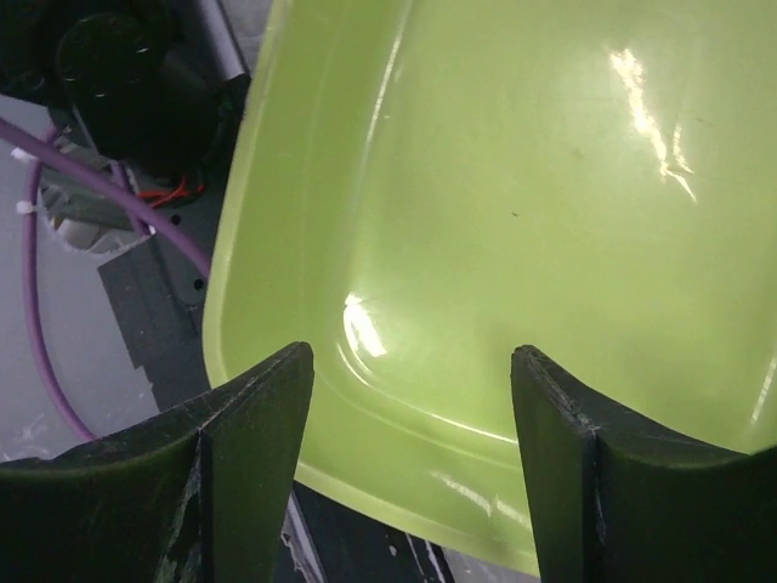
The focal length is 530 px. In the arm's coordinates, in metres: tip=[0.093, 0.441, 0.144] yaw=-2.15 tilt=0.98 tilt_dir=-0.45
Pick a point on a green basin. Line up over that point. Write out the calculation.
Green basin: at (610, 181)
Spot straight below the gripper: (468, 348)
Gap right in the picture ≈ 0.074 m
Gap up in the picture ≈ 0.086 m
Picture right, in the arm's axes = (cos(yaw), sin(yaw)) = (cos(-2.15), sin(-2.15)) = (-0.547, -0.837)
Picture up, in the arm's axes = (-sin(yaw), cos(yaw)) = (0.837, -0.547)
Move = gap right × picture right + gap up × picture up = 0.074 × (-0.547, -0.837) + 0.086 × (0.837, -0.547) = (0.032, -0.109) m
Goal = tip + move = (0.093, 0.441) + (0.032, -0.109) = (0.125, 0.332) m
Distance to move = √(0.032² + (-0.109)²) = 0.114 m
Already lined up (within 0.02 m)? 0.114 ≥ 0.02, so no
